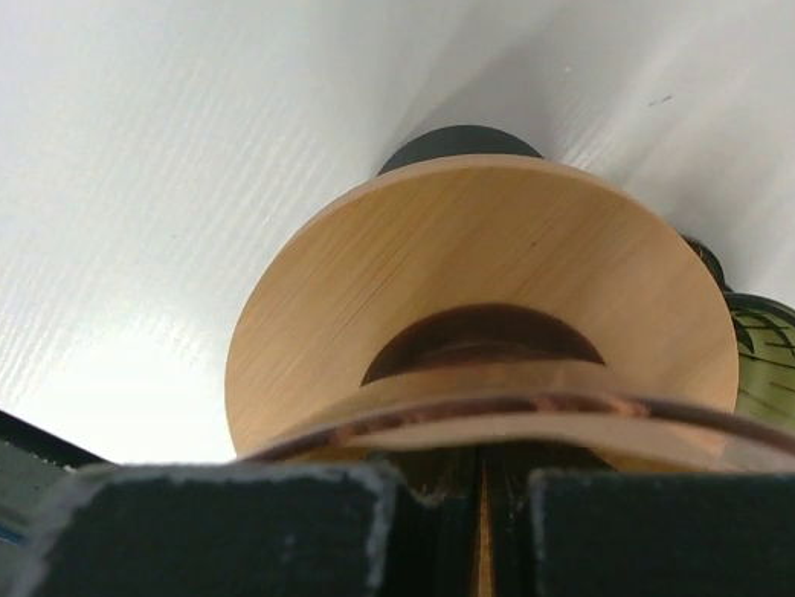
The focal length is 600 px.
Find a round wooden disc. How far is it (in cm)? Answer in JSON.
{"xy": [435, 235], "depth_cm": 12.3}
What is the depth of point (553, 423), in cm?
9.3
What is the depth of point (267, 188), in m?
0.258
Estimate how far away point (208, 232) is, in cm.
26.5
